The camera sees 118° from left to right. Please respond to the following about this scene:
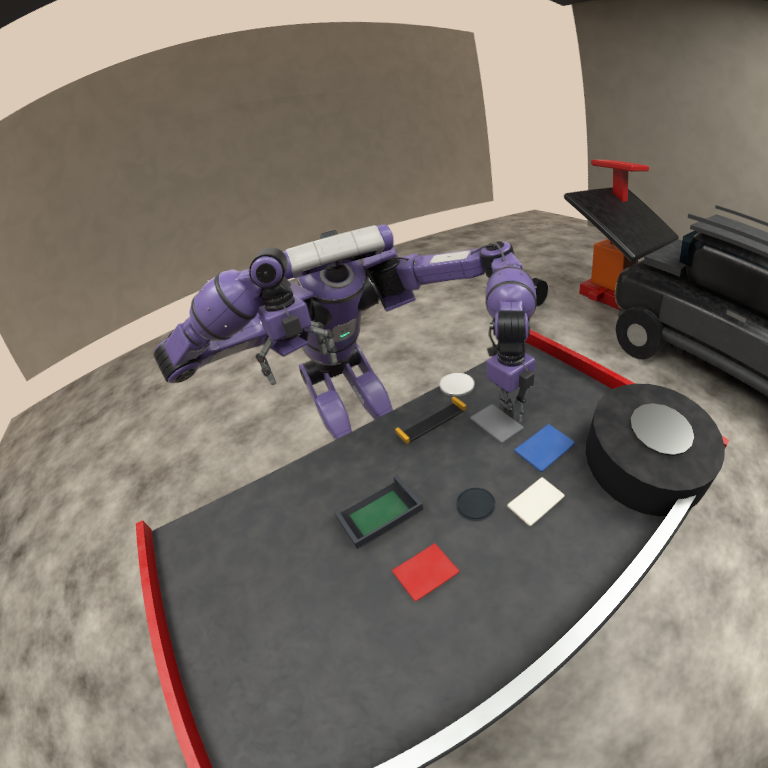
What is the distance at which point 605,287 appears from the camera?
125.09 inches

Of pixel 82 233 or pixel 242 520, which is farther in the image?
pixel 82 233

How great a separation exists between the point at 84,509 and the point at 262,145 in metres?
5.639

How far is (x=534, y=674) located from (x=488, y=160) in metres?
9.100

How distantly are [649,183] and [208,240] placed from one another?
7.071 m

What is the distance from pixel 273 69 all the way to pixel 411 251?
12.962 ft

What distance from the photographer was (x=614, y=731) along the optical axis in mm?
744

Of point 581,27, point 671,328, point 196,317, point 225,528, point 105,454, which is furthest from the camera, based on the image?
point 581,27

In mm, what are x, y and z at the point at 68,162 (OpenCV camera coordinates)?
(-4693, -3295, 3423)

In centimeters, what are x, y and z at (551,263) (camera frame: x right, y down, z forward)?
(208.5, -150.0, 416.5)

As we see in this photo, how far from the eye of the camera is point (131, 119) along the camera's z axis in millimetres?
3669

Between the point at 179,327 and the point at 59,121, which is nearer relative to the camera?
the point at 179,327

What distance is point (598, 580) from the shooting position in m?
0.533

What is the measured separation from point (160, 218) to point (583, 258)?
20.296ft

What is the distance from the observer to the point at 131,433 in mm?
2673

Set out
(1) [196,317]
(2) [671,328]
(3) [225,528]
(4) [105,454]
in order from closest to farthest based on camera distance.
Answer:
(1) [196,317]
(3) [225,528]
(2) [671,328]
(4) [105,454]

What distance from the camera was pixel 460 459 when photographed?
835 mm

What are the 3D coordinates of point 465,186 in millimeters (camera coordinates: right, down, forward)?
(1799, -4359, 7319)

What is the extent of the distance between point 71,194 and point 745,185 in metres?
9.583

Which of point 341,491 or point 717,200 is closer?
point 341,491

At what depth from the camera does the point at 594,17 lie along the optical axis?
3.063 m

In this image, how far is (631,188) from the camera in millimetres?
4459

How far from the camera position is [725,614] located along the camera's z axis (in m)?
0.915
